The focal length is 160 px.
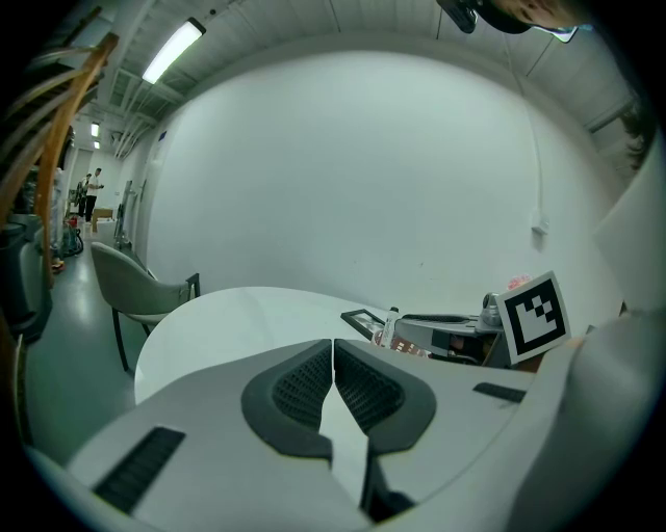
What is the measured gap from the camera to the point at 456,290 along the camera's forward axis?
21.21 inches

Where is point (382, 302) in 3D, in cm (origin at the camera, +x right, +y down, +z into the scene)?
(19.9, 15.6, 61.8)

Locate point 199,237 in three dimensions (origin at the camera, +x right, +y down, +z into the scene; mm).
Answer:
(-940, -192, 895)

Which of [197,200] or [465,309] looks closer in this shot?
[465,309]

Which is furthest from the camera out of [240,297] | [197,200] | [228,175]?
[197,200]

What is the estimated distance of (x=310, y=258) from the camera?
68.0 cm

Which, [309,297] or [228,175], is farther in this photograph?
[228,175]

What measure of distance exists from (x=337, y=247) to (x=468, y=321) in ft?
1.75

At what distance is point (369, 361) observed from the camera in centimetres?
7.6

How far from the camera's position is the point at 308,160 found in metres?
0.65

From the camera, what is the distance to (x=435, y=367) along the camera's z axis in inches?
2.47

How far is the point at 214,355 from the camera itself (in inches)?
7.89

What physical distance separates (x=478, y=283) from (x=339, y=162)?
2.546 feet

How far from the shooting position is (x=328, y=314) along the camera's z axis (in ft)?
1.52

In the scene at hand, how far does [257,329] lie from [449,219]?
72.5 cm

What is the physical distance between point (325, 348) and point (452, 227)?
26.25 inches

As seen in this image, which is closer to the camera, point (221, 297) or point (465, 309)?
point (221, 297)

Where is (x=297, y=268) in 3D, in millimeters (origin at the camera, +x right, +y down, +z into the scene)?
(-167, 17, 702)

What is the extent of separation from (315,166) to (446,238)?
63.2 cm

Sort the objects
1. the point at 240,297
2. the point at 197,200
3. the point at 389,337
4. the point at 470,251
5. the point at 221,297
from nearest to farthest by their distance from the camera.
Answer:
the point at 389,337 → the point at 221,297 → the point at 240,297 → the point at 470,251 → the point at 197,200

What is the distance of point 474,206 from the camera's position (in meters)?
0.49

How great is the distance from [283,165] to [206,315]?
724 mm

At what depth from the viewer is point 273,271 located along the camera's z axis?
741 millimetres
